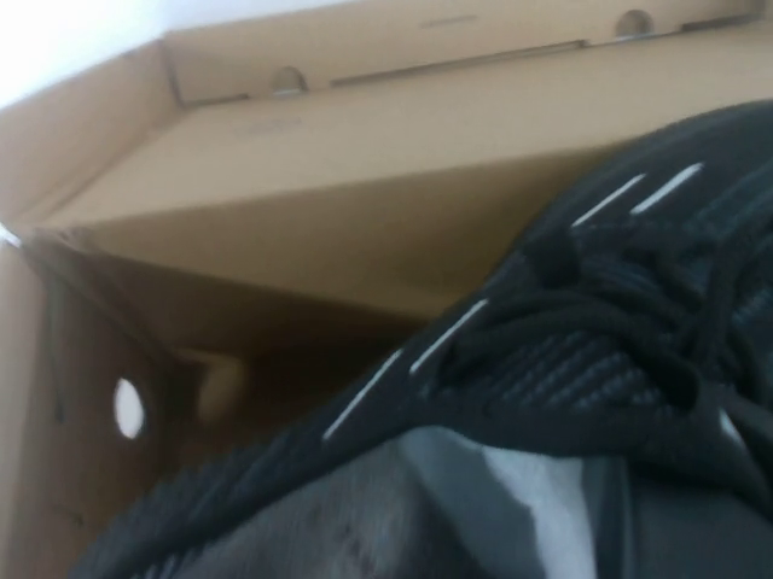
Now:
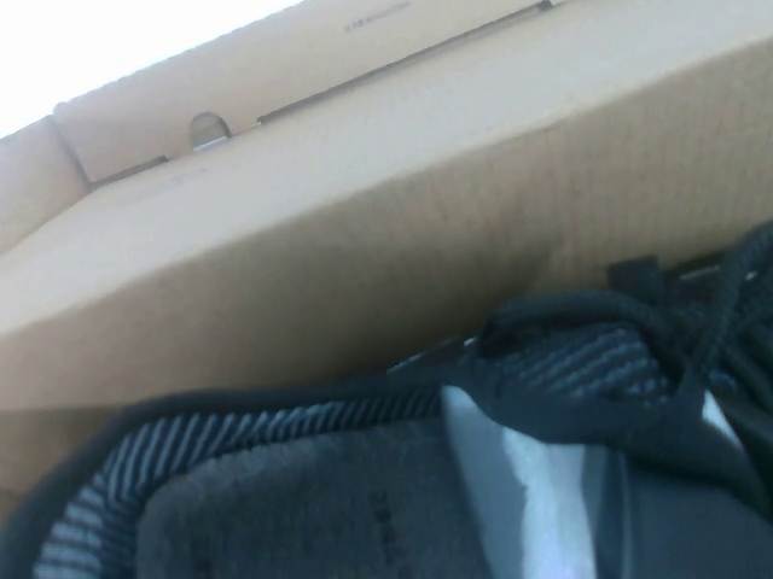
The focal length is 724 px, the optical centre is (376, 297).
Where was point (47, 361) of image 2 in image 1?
[184, 240]
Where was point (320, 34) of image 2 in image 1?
[397, 25]
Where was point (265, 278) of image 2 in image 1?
[348, 216]
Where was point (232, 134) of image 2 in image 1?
[308, 90]
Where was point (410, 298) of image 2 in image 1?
[438, 252]
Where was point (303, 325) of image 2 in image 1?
[361, 254]
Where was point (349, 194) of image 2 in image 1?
[420, 174]
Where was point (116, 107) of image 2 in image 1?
[217, 46]
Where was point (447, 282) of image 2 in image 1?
[467, 246]
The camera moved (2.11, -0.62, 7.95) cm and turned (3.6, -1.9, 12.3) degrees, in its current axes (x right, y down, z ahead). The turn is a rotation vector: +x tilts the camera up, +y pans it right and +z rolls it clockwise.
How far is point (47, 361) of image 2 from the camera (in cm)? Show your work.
Match in image 1: (184, 240)
Lens distortion: small
Corrected for the turn = (184, 240) rotated by (-3.6, 1.9, -12.3) degrees = (207, 325)
Parallax in x = 207 - 47 = 160 px
Pixels from centre = 207 - 376 = -169 px
Depth = (focal length * move right - pixels from centre * move ahead) / parallax = (724 * 2.11 - (-169) * 7.95) / 160 = (1527.64 - (-1343.55)) / 160 = 2871.19 / 160 = 17.9 cm
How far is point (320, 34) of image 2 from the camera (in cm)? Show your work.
Match in image 1: (397, 25)
Lens distortion: small
Corrected for the turn = (397, 25) rotated by (-3.6, 1.9, -12.3) degrees = (368, 75)
Parallax in x = 368 - 320 = 48 px
Pixels from centre = 368 - 376 = -8 px
Depth = (focal length * move right - pixels from centre * move ahead) / parallax = (724 * 2.11 - (-8) * 7.95) / 48 = (1527.64 - (-63.6)) / 48 = 1591.24 / 48 = 33.2 cm
